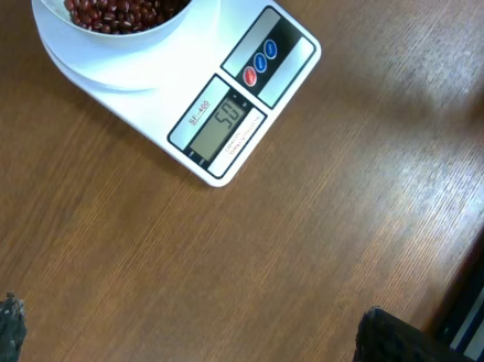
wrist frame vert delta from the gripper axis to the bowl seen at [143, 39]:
0.063 metres up
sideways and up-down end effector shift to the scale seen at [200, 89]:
0.003 metres to the right, 0.024 metres up
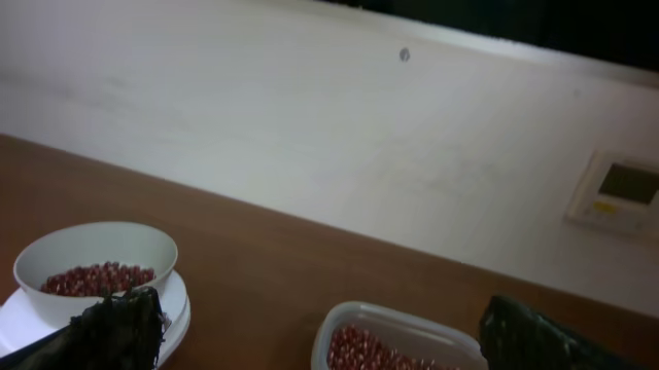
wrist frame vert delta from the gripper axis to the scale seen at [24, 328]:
0.144 metres down
